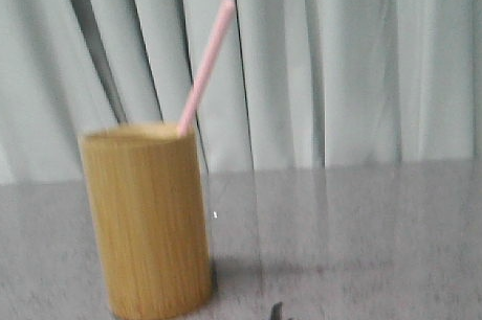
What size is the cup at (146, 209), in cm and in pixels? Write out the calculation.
Real size ≈ 15.3 cm
Edges: (135, 125), (161, 319)
Apparent size = √((161 − 135)² + (319 − 125)²) = 196 px
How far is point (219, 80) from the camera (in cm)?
74.1
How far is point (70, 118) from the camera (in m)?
0.784
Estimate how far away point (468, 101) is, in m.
0.714
